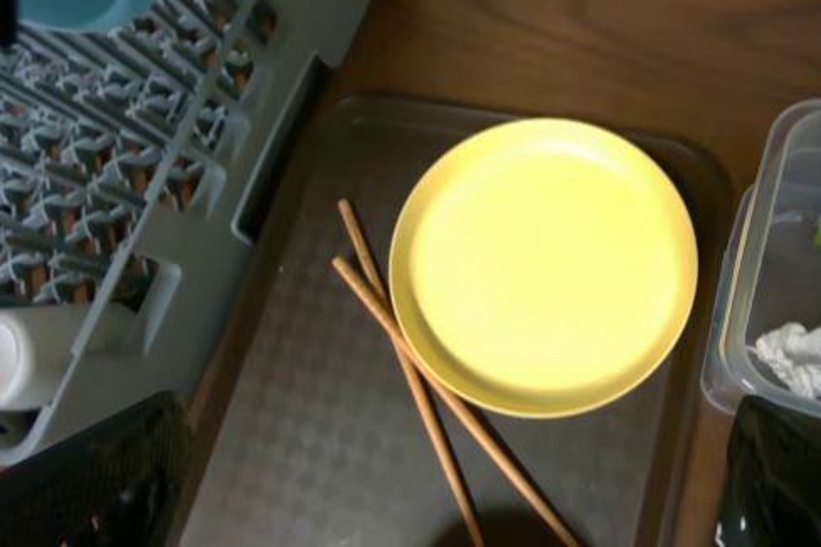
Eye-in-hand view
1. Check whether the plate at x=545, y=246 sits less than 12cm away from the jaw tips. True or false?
False
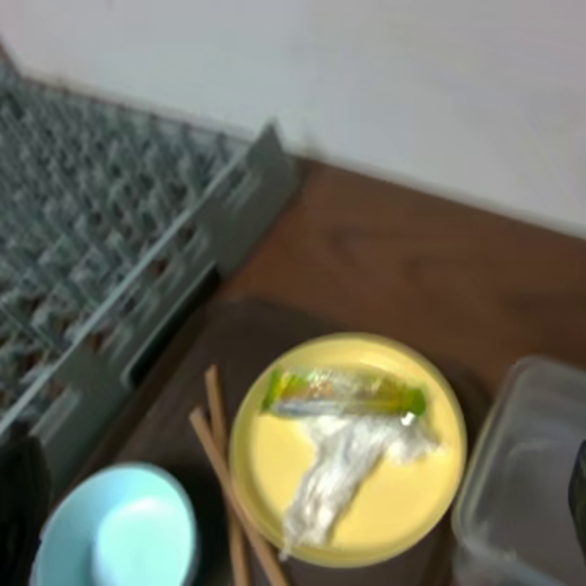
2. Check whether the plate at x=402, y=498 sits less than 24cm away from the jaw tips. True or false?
False
